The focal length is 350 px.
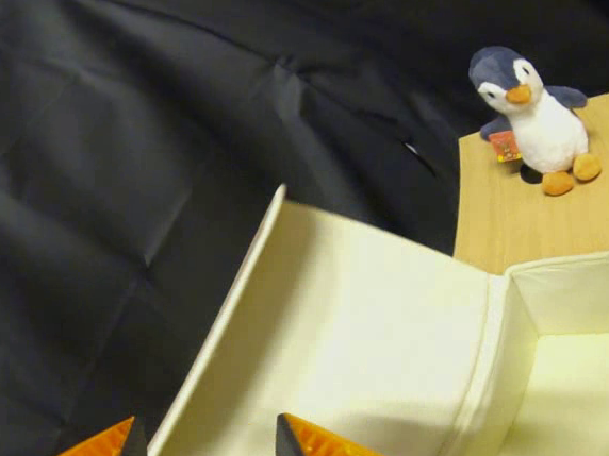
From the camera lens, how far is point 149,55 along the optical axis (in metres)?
0.667

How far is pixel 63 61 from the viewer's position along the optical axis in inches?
22.83

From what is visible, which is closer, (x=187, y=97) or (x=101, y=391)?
(x=101, y=391)

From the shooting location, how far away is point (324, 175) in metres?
0.813

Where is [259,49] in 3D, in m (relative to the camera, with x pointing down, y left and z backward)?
(-0.486, 0.071, -0.724)

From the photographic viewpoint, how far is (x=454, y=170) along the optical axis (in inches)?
33.91

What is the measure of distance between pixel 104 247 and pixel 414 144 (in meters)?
0.754

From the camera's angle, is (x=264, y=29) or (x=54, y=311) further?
(x=264, y=29)

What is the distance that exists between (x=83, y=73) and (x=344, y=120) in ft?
1.978

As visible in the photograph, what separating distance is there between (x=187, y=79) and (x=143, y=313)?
588 mm

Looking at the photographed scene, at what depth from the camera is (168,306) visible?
565mm

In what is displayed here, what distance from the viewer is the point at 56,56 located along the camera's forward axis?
57.3 centimetres

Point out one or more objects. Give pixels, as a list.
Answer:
- storage box (591,381)
- plush penguin (532,120)
- wooden tabletop (580,210)

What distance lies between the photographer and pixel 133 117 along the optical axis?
0.627m

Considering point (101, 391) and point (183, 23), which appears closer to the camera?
point (101, 391)

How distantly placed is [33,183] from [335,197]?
64.6 cm

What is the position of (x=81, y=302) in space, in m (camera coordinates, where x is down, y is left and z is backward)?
(0.136, 0.365, -0.481)

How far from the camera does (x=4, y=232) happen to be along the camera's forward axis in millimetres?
435
